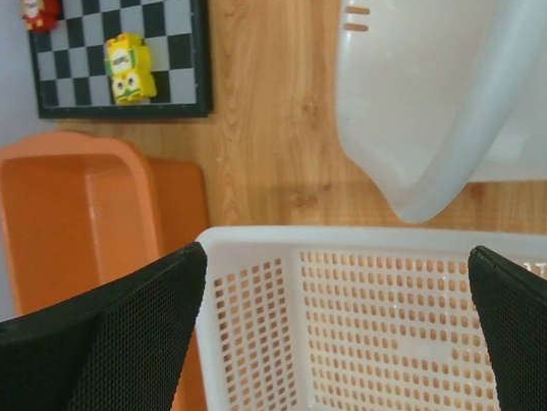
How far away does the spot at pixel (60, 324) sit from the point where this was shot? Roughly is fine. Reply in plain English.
The range from the camera to the spot at pixel (60, 324) is 9 cm.

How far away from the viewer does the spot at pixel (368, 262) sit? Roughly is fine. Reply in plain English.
The camera's distance to the spot at pixel (368, 262) comes out to 40 cm.

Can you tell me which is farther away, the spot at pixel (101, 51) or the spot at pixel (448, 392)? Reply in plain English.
Measured from the camera, the farther of the spot at pixel (101, 51) and the spot at pixel (448, 392) is the spot at pixel (101, 51).

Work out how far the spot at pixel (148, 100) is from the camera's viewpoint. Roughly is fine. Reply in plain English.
The z-distance from the camera to the spot at pixel (148, 100) is 52 cm.

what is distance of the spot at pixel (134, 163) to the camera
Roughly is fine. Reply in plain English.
Seen from the camera, the spot at pixel (134, 163) lies at a depth of 42 cm.

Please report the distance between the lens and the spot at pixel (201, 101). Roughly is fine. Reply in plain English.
In camera coordinates, the spot at pixel (201, 101) has a depth of 47 cm.

